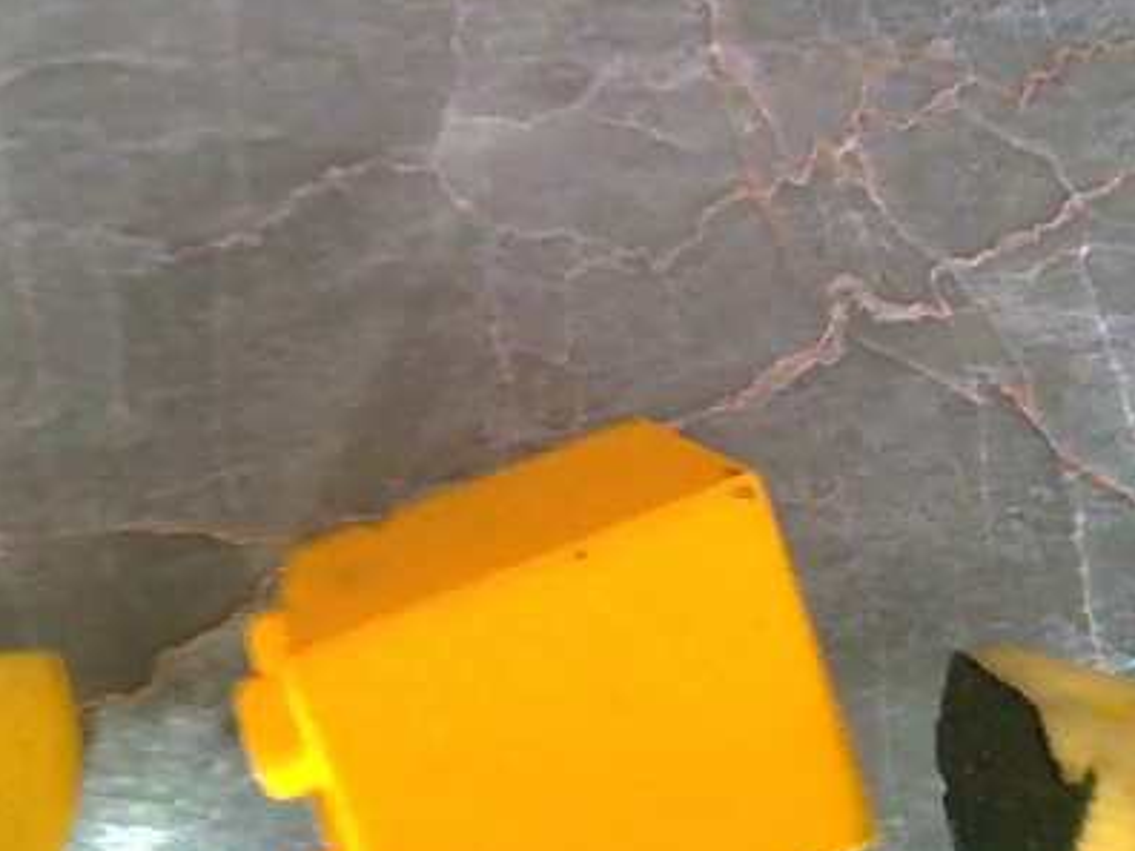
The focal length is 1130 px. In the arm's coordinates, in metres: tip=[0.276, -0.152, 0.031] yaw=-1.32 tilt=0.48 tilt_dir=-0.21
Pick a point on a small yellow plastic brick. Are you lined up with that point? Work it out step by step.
Small yellow plastic brick: at (543, 691)
Where the gripper would land: (496, 712)
Offset right in the image ≈ 0.001 m
Offset up in the image ≈ 0.006 m
Image right, in the arm's axes = (cos(yaw), sin(yaw)) = (cos(-1.32), sin(-1.32)) = (0.248, -0.969)
Image up, in the arm's axes = (-sin(yaw), cos(yaw)) = (0.969, 0.248)
Move = offset right · image right + offset up · image up = 0.001 · (0.248, -0.969) + 0.006 · (0.969, 0.248) = (0.006, 0.001) m
Target = tip + move = (0.276, -0.152) + (0.006, 0.001) = (0.282, -0.151) m
Length of the move = √(0.006² + 0.001²) = 0.006 m
Lined up (within 0.02 m)? 0.006 < 0.02, so yes
